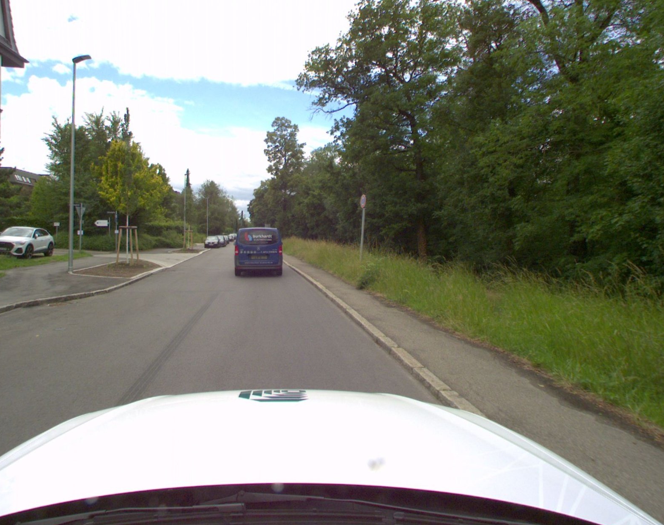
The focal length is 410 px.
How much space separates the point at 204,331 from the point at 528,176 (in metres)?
14.9

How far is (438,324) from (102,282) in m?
11.4

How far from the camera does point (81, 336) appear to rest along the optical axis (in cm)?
670

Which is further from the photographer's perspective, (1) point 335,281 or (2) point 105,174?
(2) point 105,174

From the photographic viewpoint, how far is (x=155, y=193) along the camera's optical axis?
3266 centimetres

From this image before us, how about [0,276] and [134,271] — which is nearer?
[0,276]

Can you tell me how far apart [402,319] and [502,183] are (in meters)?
9.90

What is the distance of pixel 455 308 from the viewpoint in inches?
295

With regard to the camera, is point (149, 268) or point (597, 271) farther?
point (149, 268)

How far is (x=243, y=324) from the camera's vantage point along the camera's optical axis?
7.71 meters

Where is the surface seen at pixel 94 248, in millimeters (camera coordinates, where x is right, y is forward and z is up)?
(-18320, 29003, 1026)

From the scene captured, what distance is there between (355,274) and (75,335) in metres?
8.63

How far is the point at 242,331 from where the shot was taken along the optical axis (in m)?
7.13

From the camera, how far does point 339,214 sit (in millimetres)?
39215

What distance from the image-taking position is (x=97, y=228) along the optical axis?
2932 centimetres

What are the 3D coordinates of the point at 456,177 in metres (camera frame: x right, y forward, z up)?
(5.40, 19.31, 3.82)

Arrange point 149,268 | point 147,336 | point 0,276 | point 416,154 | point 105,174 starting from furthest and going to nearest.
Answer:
point 105,174 → point 416,154 → point 149,268 → point 0,276 → point 147,336

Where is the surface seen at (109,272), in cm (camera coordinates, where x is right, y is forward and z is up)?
(-966, 1651, -47)

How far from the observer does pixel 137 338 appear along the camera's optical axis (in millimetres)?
6357

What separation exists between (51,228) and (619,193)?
35.8 meters

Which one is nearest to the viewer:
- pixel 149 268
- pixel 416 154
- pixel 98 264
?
pixel 149 268

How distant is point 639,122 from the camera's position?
432 inches

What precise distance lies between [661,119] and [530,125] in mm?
5474
